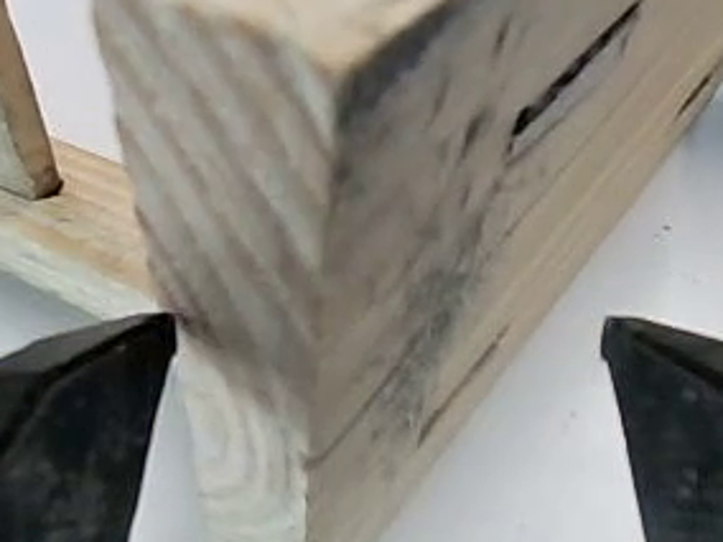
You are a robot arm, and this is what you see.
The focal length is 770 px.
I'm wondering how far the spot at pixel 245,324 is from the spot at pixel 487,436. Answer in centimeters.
11.4cm.

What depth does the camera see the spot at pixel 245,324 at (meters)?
0.091m.

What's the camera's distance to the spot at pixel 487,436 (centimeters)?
19.0cm.

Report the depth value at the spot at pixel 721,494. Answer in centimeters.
7.0cm.

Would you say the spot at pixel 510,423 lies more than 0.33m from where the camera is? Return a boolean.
False

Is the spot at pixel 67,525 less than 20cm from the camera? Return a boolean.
True

